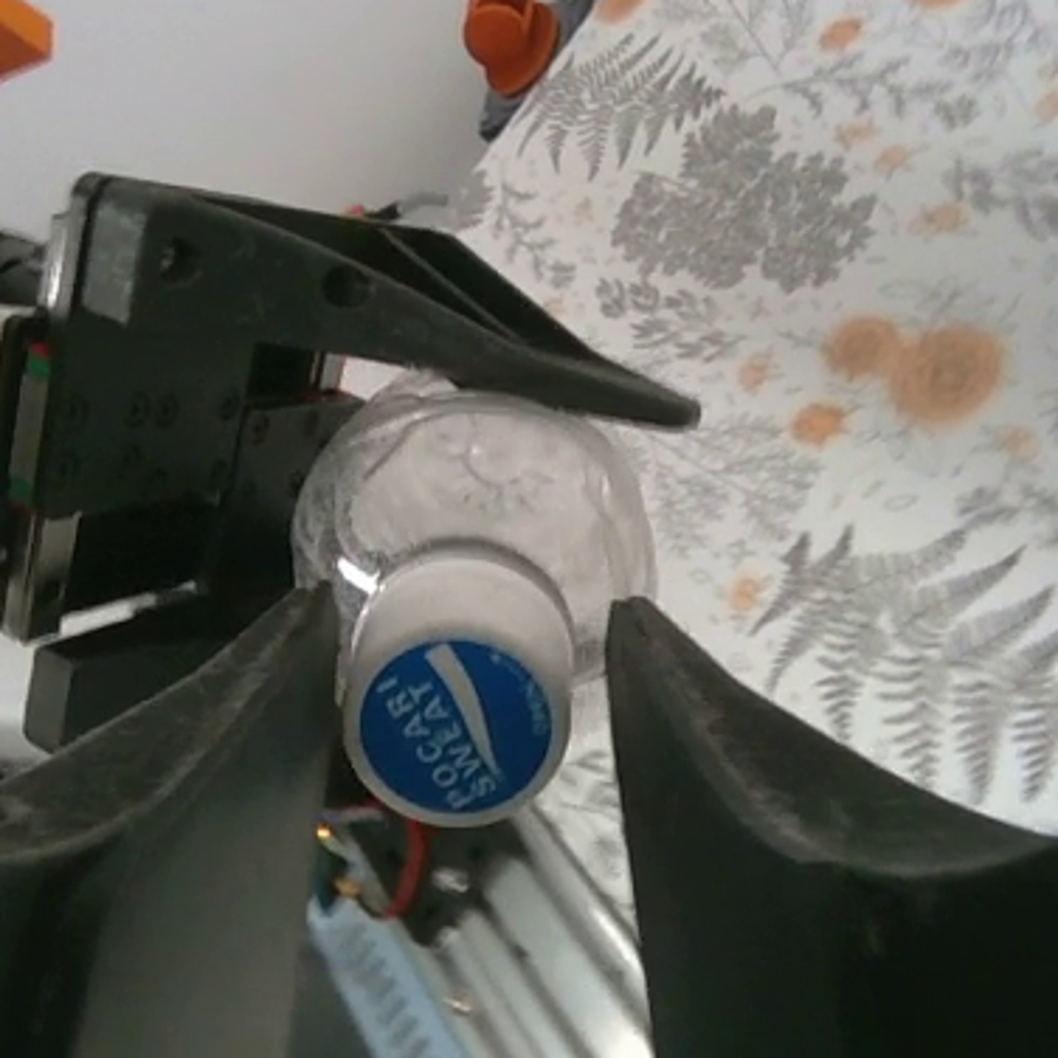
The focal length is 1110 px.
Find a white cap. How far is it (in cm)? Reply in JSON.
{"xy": [460, 673], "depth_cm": 13.6}
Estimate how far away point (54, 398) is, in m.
0.190
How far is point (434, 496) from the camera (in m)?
0.178
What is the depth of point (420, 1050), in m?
0.484
